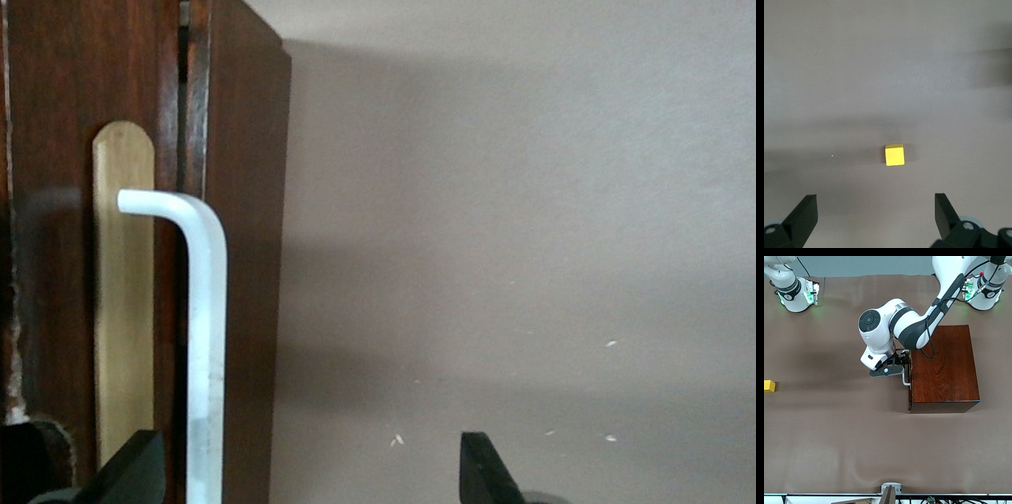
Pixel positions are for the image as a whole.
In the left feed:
(1) does the gripper need to shift right to line up with the white handle at pixel <205, 380>
Answer in JSON.
Solution: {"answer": false}
(2) How far vertically does the white handle at pixel <205, 380> sit from the gripper's forward line, in the gripper's own frame (cm)? Answer in JSON. Count up as positive.
Solution: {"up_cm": 2.7}
(3) Give me the depth of the white handle at pixel <205, 380>. Report lengths in cm. Answer in JSON.
Solution: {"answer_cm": 15.7}
